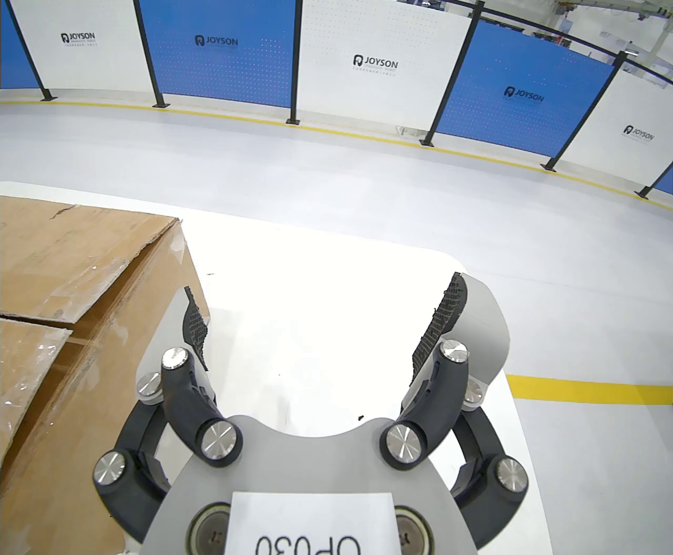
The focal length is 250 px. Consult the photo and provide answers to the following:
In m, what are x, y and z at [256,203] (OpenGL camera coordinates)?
(-0.405, 0.439, -1.613)

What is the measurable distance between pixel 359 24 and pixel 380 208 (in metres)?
1.704

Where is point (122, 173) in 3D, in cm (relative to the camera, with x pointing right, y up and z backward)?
(-131.8, 67.0, -167.4)

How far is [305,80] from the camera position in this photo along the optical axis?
235.5 centimetres

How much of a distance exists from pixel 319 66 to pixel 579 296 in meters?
2.764

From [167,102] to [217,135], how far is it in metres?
0.966

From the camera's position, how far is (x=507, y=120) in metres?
2.416

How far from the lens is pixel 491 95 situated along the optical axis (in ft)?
7.472

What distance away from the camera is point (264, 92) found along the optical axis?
8.052 ft

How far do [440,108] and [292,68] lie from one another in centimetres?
150.8

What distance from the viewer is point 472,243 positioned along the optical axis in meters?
1.625

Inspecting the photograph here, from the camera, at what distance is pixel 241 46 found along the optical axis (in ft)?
7.202

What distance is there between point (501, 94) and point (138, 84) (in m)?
3.638

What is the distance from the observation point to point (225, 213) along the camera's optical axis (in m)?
1.515

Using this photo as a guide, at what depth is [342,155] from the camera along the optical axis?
2.221 meters

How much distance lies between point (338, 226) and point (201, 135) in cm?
158.3

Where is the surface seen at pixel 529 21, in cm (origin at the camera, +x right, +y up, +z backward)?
(180.7, 213.7, -180.9)

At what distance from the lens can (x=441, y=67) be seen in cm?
216.8
